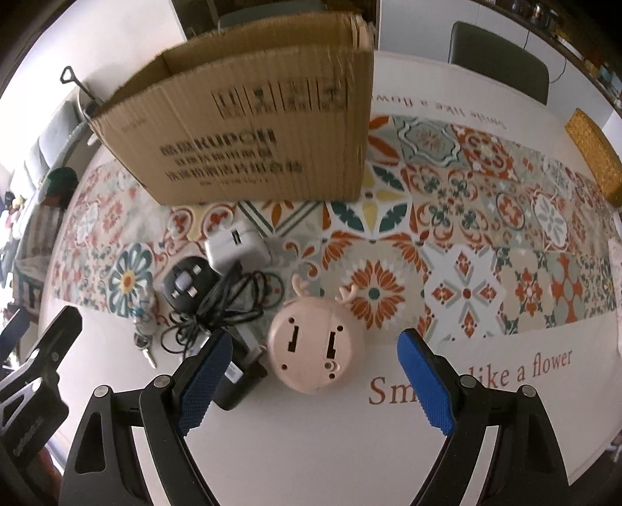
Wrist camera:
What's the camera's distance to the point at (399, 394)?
6.6 inches
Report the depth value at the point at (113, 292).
8.7 inches
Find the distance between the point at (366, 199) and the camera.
9.0 inches
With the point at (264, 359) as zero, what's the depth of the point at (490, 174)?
1.7 inches
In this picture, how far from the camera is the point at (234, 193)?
8.6 inches
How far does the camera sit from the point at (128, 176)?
11.3 inches
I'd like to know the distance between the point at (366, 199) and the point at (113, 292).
12.6 inches
